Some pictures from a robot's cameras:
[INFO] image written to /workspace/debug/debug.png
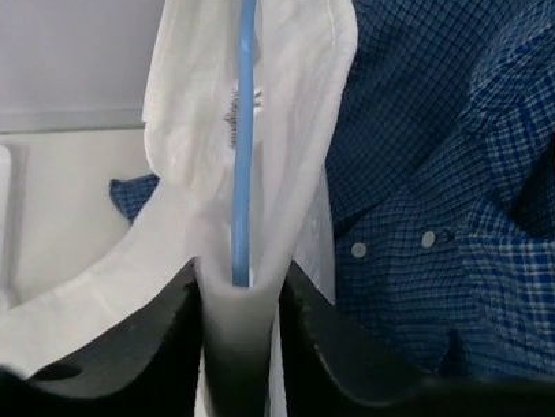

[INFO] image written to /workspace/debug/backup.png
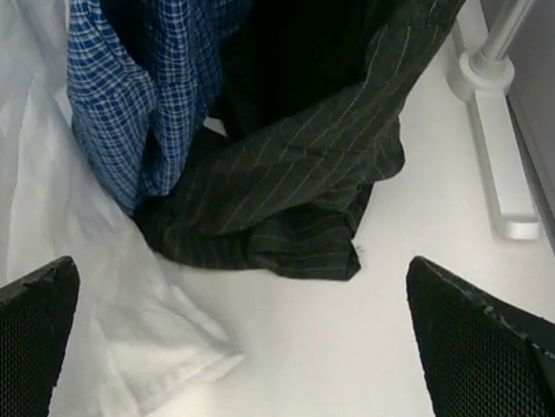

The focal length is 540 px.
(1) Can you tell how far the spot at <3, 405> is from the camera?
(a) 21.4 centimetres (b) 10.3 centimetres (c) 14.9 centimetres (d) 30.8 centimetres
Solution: b
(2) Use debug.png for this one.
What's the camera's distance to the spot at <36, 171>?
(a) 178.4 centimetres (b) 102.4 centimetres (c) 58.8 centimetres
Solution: c
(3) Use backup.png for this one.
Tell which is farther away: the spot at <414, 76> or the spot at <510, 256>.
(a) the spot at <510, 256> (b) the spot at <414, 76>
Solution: a
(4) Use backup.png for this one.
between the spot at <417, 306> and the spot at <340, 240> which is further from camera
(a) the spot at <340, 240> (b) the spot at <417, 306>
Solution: a
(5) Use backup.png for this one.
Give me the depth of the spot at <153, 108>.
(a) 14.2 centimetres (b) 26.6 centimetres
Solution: b
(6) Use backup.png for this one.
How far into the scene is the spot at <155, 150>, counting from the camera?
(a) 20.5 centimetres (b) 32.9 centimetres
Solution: b
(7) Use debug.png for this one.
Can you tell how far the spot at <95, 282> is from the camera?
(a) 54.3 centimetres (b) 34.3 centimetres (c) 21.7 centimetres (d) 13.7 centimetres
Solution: a
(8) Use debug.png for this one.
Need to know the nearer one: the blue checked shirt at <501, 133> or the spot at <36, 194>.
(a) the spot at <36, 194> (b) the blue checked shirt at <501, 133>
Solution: b
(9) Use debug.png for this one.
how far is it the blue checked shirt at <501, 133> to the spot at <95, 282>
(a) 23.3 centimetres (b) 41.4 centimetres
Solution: b
